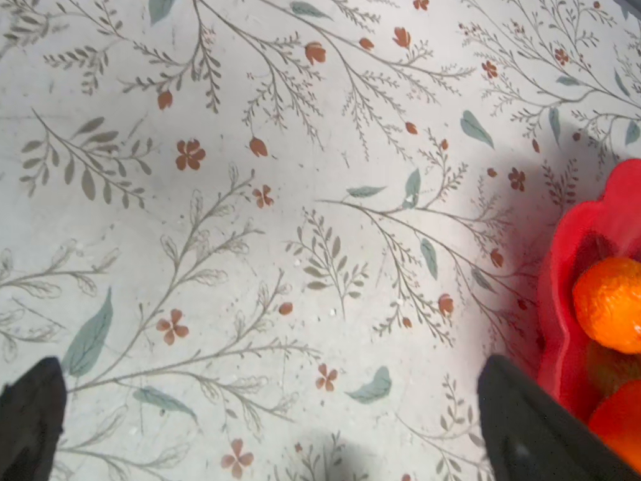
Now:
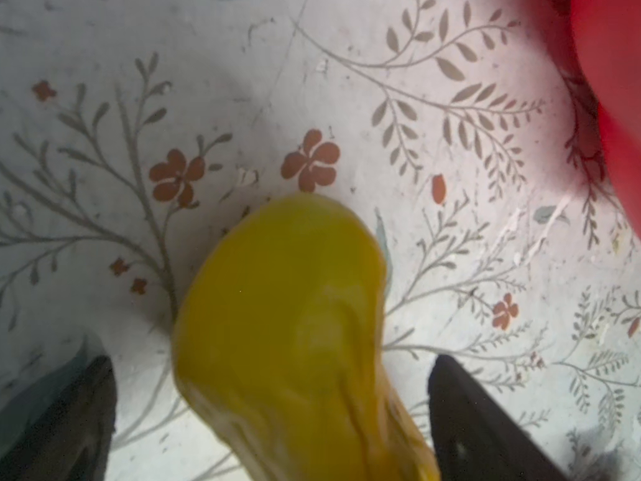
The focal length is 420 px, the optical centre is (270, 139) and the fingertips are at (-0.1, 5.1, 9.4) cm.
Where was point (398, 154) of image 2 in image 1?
out of view
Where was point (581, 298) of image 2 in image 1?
out of view
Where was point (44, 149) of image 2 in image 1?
[295, 478]
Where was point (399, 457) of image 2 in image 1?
out of view
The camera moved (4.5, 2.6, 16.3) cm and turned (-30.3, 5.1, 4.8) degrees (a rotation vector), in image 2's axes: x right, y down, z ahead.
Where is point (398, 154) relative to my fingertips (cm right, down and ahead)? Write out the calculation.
Match in image 1: out of view, so can't triangulate
Depth by eye: about 12.4 cm
Right of the camera = (x - centre x) * depth / focal length = (398 - 270) * 12.4 / 420 = 3.8 cm
Down from the camera = (y - centre y) * depth / focal length = (154 - 139) * 12.4 / 420 = 0.4 cm
Offset = (right, down, depth) - fingertips = (3.8, 0.4, 12.4) - (-0.1, 5.1, 9.4) = (3.9, -4.7, 3.0) cm
Is that point where the fingertips would close? no
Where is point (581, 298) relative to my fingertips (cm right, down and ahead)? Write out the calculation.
Match in image 1: out of view, so can't triangulate
Depth by eye: about 17.9 cm
Right of the camera: about 13.3 cm
Down from the camera: about 6.4 cm
Offset = (right, down, depth) - fingertips = (13.3, 6.4, 17.9) - (-0.1, 5.1, 9.4) = (13.4, 1.3, 8.5) cm
Is that point where the fingertips would close? no
